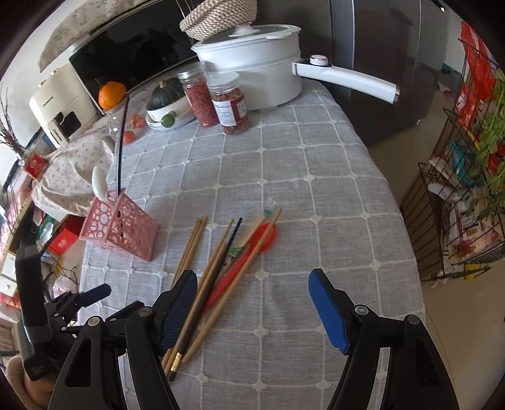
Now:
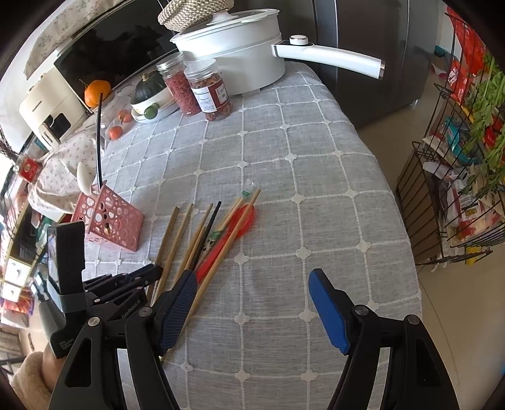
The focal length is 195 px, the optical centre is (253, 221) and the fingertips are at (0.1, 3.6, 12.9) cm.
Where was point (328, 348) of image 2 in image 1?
[342, 359]
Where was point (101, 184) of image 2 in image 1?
[120, 191]
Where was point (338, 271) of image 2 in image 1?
[352, 288]
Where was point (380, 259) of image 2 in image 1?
[390, 276]
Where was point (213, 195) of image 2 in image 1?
[233, 211]
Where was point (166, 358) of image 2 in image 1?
[180, 368]
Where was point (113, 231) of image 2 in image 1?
[129, 240]
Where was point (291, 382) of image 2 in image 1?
[307, 391]
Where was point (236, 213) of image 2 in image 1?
[257, 230]
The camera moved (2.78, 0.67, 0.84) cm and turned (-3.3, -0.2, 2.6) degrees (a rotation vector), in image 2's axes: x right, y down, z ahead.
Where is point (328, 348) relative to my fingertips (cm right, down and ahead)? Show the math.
Match in image 1: (342, 359)
Lens distortion: too large to triangulate
Depth by eye ≈ 15.9 cm
Right of the camera ≈ 7.7 cm
Down from the camera ≈ 13.1 cm
From the fingertips = (right, down, depth) - fingertips = (7.7, 13.1, 15.9) - (0.1, 3.6, 12.9) = (7.6, 9.5, 3.0) cm
Between the fingers? no
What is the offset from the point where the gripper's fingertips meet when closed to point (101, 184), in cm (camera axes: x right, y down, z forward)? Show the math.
Match in image 1: (120, 191)
Lens distortion: too large to triangulate
Depth by eye ≈ 19.6 cm
Right of the camera ≈ -20.1 cm
Down from the camera ≈ -5.0 cm
From the fingertips = (right, down, depth) - fingertips = (-20.1, -5.0, 19.6) - (0.1, 3.6, 12.9) = (-20.2, -8.6, 6.7) cm
Between the fingers? no
